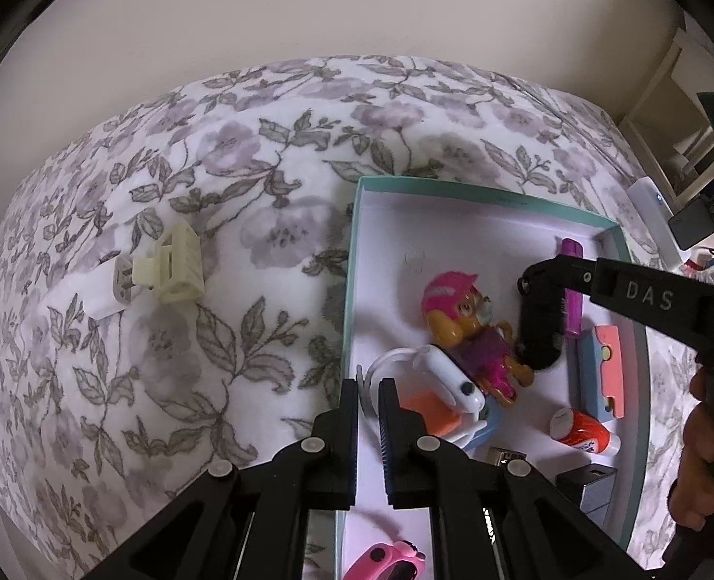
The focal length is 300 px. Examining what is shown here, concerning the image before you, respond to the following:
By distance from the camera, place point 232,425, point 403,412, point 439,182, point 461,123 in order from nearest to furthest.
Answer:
point 403,412 < point 232,425 < point 439,182 < point 461,123

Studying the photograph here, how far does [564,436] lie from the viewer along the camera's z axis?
0.127 meters

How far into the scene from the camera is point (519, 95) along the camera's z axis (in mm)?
280

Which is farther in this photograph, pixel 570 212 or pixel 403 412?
pixel 570 212

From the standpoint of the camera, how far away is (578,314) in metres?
0.168

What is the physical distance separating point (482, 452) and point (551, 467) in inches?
2.33

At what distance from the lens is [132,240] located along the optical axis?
8.12 inches

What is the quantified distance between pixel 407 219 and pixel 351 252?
0.062 m

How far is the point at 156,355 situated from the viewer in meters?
0.173

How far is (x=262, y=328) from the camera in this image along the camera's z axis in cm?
18.1

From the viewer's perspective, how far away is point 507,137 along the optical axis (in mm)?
245

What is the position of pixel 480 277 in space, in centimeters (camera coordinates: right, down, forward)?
(8.3, -0.9, 18.9)

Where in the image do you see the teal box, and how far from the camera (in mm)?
(490, 194), 187 mm

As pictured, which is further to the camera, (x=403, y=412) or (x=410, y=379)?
(x=410, y=379)

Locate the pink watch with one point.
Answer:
(384, 573)

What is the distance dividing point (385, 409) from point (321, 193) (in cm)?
17.0

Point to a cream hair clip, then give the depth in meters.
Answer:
(177, 265), 0.165 meters

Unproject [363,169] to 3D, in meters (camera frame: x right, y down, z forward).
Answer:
(0.005, -0.097, 0.224)

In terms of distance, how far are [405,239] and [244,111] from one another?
0.223 m

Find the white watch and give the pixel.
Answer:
(441, 371)

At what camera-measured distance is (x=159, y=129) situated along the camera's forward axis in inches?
10.45
